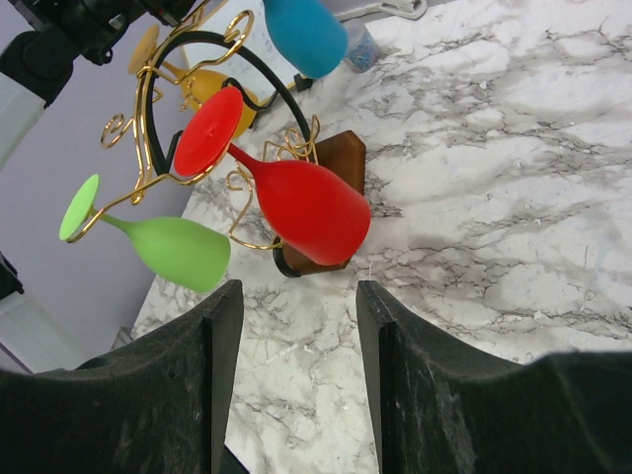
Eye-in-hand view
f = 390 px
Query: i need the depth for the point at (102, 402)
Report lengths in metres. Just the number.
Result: 0.049
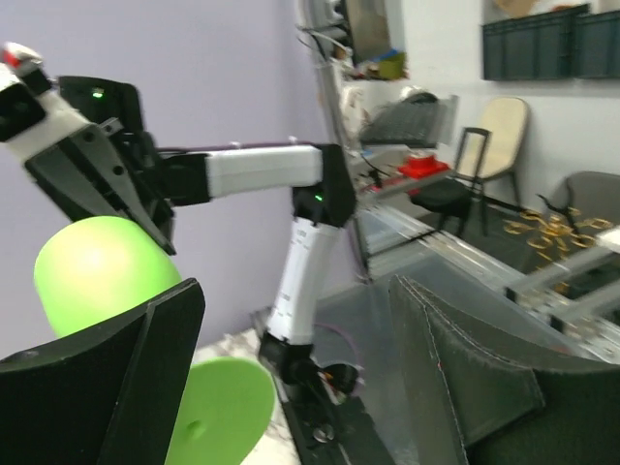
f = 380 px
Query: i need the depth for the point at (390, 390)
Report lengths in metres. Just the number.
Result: 0.651
